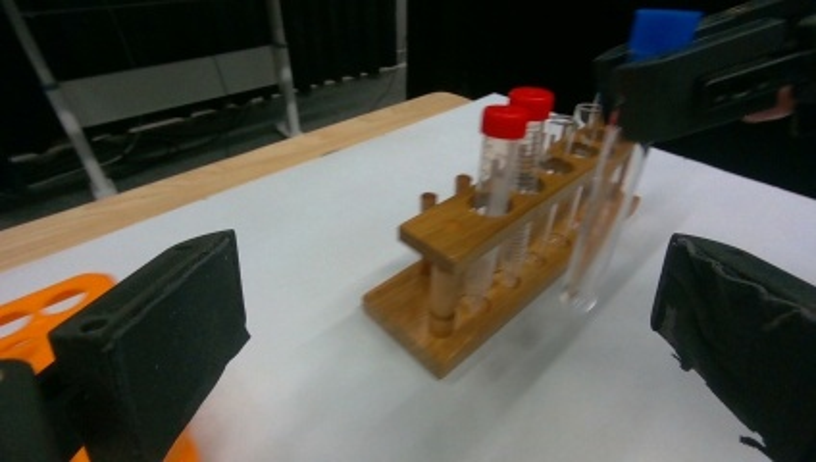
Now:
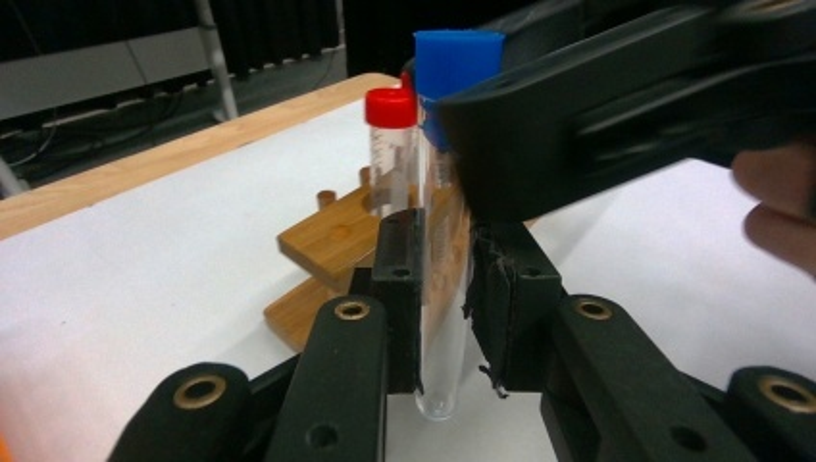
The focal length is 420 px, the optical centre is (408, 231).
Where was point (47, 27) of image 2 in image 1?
[142, 45]
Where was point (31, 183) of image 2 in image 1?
[116, 182]
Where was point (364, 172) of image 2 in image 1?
[460, 179]
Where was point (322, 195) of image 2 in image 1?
[424, 196]
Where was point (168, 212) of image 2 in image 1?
[270, 208]
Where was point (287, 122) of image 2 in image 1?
[365, 134]
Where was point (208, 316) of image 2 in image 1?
[311, 298]
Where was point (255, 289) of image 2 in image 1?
[350, 279]
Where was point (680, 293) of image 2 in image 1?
hidden
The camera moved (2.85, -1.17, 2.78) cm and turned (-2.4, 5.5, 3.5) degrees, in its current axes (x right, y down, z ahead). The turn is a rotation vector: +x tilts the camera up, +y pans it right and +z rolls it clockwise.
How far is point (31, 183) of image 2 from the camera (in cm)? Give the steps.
In image 1: (116, 182)
Lens distortion: small
With the camera's turn undone = (116, 182) rotated by (2.4, -5.5, -3.5) degrees = (47, 180)
Disparity in x = 47 - 31 = 16 px
Pixels from centre = 47 - 408 = -361 px
Depth = (focal length * move right - pixels from centre * move ahead) / disparity = (420 * 2.85 - (-361) * 2.78) / 16 = (1197 - (-1003.58)) / 16 = 2200.58 / 16 = 137.5 cm
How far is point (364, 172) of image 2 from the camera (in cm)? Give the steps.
In image 1: (460, 179)
Lens distortion: small
With the camera's turn undone = (460, 179) rotated by (2.4, -5.5, -3.5) degrees = (416, 160)
Disparity in x = 416 - 364 = 52 px
Pixels from centre = 416 - 408 = 8 px
Depth = (focal length * move right - pixels from centre * move ahead) / disparity = (420 * 2.85 - 8 * 2.78) / 52 = (1197 - 22.24) / 52 = 1174.76 / 52 = 22.6 cm
